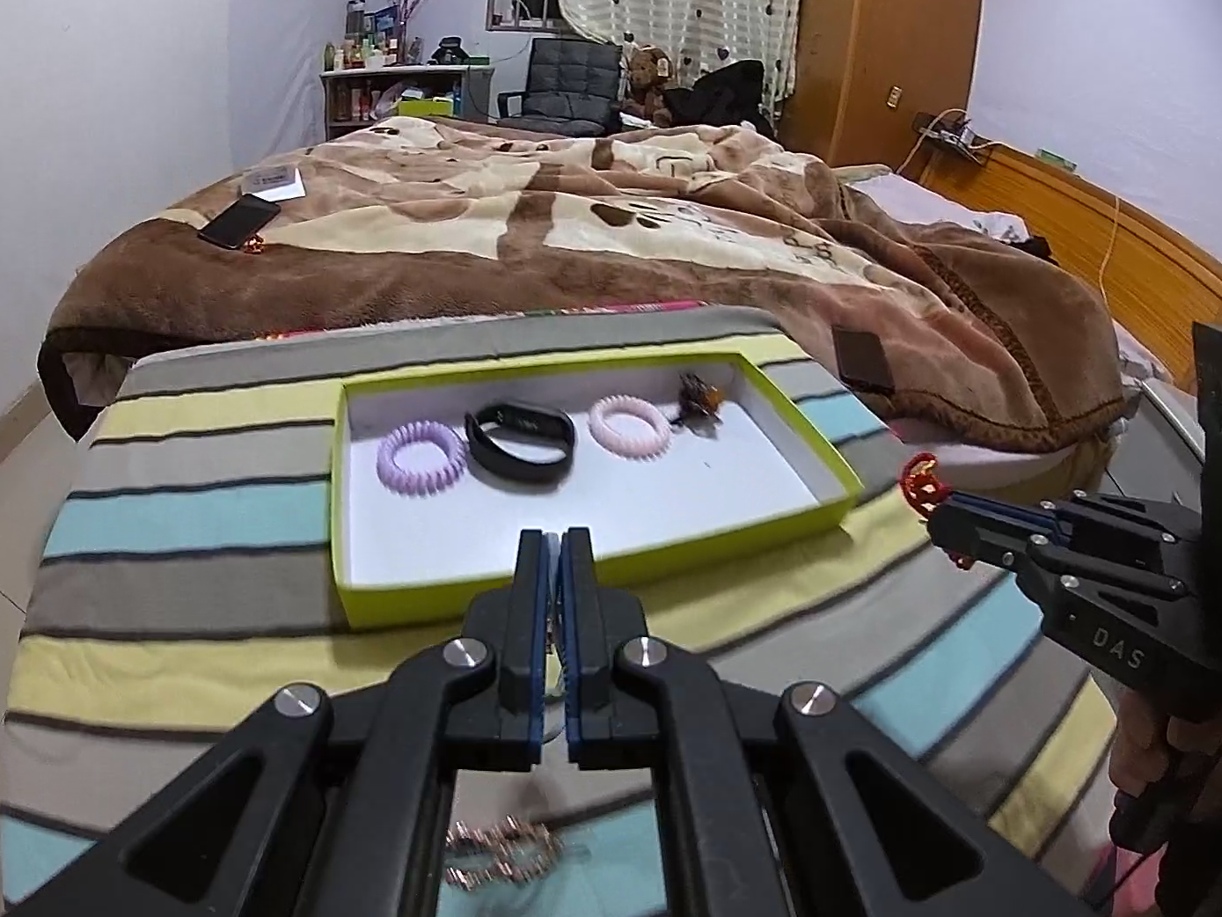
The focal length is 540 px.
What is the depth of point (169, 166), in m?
1.319
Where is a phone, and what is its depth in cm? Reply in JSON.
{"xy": [233, 226], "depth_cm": 71.4}
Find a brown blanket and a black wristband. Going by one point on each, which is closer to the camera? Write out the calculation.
Brown blanket: pixel (414, 218), depth: about 81.7 cm
Black wristband: pixel (541, 424), depth: about 32.6 cm
Depths: 32.6 < 81.7
Closer: black wristband
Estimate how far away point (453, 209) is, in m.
0.855
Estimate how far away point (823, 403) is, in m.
0.390
